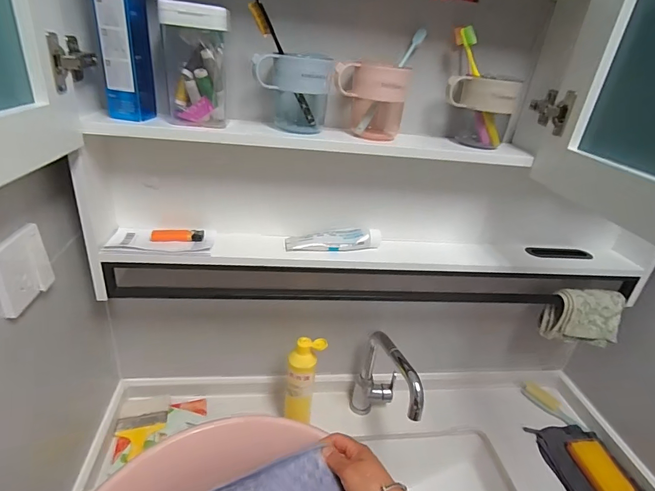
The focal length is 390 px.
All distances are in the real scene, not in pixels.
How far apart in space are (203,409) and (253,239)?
1.333 feet

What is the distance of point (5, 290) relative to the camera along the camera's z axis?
0.431 m

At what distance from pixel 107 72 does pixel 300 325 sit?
0.619 meters

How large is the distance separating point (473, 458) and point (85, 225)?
878 mm

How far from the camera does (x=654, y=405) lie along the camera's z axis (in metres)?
0.747

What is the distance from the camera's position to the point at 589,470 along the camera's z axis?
0.777m

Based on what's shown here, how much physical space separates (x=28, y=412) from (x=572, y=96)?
33.29 inches

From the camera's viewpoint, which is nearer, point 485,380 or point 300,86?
point 300,86

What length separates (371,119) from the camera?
0.594 metres

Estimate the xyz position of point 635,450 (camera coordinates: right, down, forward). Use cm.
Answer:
(63.8, 42.5, 80.3)

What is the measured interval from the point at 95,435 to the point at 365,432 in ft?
1.731

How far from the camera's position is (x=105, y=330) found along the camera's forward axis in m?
0.762

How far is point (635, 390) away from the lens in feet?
2.567

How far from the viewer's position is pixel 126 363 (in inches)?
31.80

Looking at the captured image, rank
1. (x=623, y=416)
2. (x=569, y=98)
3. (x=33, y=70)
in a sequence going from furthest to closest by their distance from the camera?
1. (x=623, y=416)
2. (x=569, y=98)
3. (x=33, y=70)

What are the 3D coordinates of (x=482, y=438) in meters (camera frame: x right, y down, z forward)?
(0.341, 0.426, 0.853)

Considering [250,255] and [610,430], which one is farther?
[610,430]

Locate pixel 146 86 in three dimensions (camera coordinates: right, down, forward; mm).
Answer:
(-249, -218, 531)

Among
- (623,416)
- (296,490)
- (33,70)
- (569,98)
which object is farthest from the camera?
(623,416)

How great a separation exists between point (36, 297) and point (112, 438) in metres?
0.394

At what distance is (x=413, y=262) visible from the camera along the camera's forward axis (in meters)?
0.676

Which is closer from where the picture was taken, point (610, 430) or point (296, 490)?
point (296, 490)

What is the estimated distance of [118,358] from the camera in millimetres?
796
